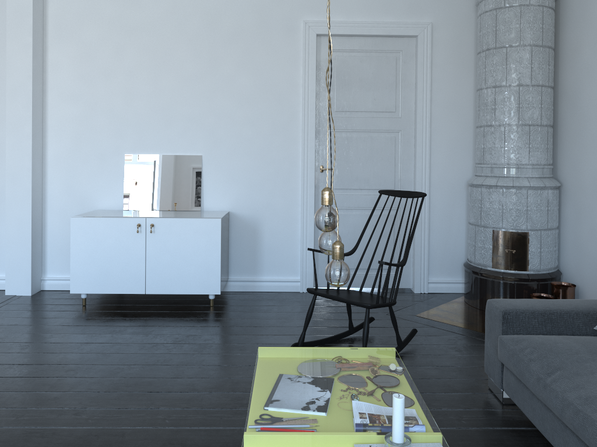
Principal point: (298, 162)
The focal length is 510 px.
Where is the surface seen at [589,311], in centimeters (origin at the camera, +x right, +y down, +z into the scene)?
(146, 75, 257)

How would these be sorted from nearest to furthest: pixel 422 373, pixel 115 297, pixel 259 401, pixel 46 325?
1. pixel 422 373
2. pixel 46 325
3. pixel 115 297
4. pixel 259 401

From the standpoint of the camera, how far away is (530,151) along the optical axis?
406cm

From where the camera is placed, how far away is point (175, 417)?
2416mm

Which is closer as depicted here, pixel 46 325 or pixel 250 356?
pixel 250 356

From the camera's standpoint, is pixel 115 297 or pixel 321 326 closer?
pixel 321 326

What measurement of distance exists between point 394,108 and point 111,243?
2.73 m

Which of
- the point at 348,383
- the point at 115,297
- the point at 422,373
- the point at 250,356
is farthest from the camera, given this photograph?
the point at 348,383

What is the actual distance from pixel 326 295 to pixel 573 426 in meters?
1.53

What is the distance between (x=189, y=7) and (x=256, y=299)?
267 centimetres

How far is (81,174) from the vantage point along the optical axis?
465 centimetres

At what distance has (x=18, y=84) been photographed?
4438mm

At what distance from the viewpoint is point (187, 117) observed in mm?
4660

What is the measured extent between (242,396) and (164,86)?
2.91 meters

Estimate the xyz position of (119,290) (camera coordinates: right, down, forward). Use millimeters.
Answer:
(-1436, 1030, 4113)

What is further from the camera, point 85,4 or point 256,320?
point 85,4

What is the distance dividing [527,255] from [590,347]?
5.83ft

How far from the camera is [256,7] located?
4660mm

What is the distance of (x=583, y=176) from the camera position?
3.89 metres

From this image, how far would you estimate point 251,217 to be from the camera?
15.4ft

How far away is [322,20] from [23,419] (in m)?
3.70

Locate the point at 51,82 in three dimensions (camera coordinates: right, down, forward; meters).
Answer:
(-2.23, -0.72, 4.64)

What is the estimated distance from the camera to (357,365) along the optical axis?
9662 millimetres
